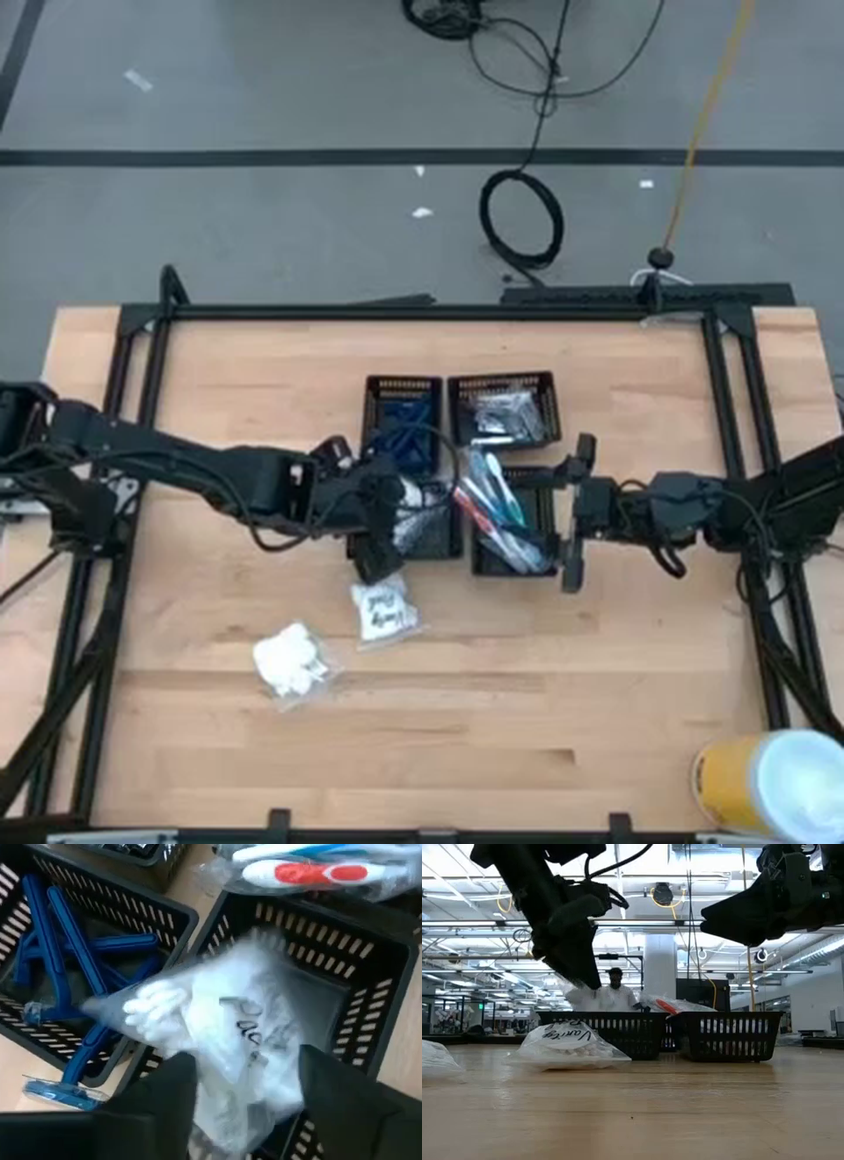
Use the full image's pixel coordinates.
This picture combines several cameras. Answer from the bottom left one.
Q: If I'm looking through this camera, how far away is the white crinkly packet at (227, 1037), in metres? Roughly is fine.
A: 0.12 metres.
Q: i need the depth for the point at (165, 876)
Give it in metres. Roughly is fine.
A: 0.22 metres.
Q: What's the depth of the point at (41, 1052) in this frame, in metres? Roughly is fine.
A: 0.15 metres.
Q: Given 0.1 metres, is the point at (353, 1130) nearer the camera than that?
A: Yes.
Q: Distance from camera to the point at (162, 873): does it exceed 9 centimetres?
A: Yes.
